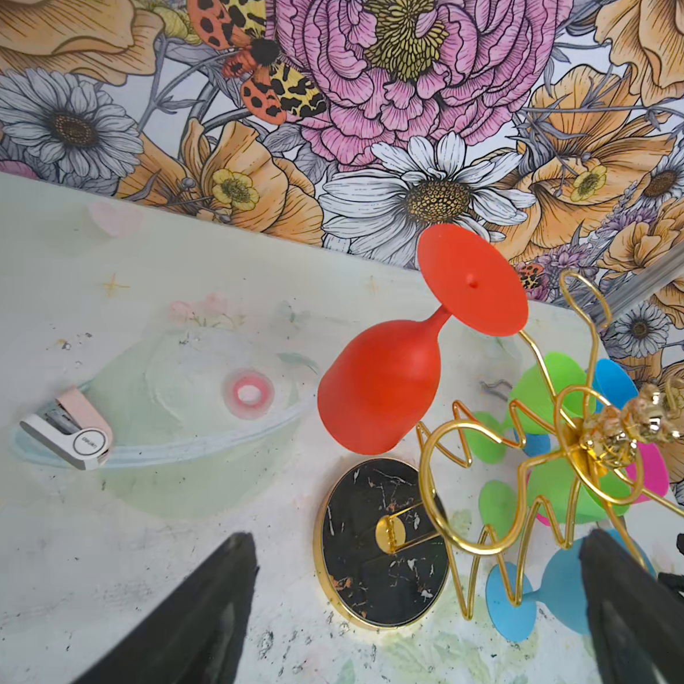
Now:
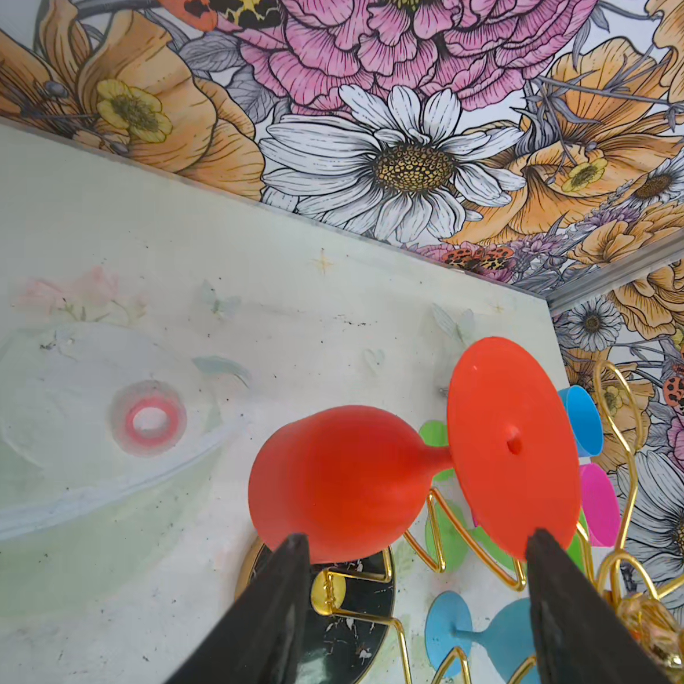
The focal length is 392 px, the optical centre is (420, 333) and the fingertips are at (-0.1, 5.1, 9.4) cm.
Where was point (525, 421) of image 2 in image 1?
[484, 273]
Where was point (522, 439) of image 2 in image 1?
[478, 281]
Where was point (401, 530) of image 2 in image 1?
[422, 394]
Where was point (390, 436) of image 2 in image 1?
[409, 326]
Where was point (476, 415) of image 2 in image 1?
[445, 269]
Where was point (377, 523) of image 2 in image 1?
[405, 381]
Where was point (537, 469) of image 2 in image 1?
[491, 298]
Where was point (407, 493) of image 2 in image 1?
[423, 354]
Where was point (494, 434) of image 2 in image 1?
[459, 279]
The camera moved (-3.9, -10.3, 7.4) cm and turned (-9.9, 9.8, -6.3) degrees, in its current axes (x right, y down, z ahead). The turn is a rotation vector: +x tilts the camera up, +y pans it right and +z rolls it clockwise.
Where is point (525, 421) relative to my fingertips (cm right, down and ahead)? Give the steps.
In image 1: (484, 273)
Lens distortion: small
Without the rotation = (484, 273) rotated by (9.9, -9.8, 6.3) degrees = (428, 207)
Parallax in y = 207 - 421 = -214 px
Pixels from centre = 207 - 333 = -126 px
Depth = (focal length * move down - pixels from centre * move ahead) / parallax = (392 * (-10.3) - (-126) * 7.4) / (-214) = (-4037.6 - (-932.4)) / (-214) = -3105.2 / (-214) = 14.5 cm
Right of the camera ~ 3.9 cm
Down from the camera ~ 3.1 cm
From the fingertips = (right, down, depth) - fingertips = (3.9, 3.1, 14.5) - (-0.1, 5.1, 9.4) = (4.0, -2.0, 5.1) cm
Would the fingertips close on that exact spot? no
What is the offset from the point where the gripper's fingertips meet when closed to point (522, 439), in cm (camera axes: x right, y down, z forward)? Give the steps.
In image 1: (478, 281)
Lens distortion: small
Without the rotation = (478, 281) rotated by (9.9, -9.8, 6.3) degrees = (421, 214)
Parallax in y = 214 - 439 = -225 px
Pixels from centre = 214 - 333 = -119 px
Depth = (focal length * move down - pixels from centre * move ahead) / parallax = (392 * (-10.3) - (-119) * 7.4) / (-225) = (-4037.6 - (-880.6)) / (-225) = -3157 / (-225) = 14.0 cm
Right of the camera ~ 3.7 cm
Down from the camera ~ 3.6 cm
From the fingertips = (right, down, depth) - fingertips = (3.7, 3.6, 14.0) - (-0.1, 5.1, 9.4) = (3.8, -1.5, 4.6) cm
Would the fingertips close on that exact spot? no
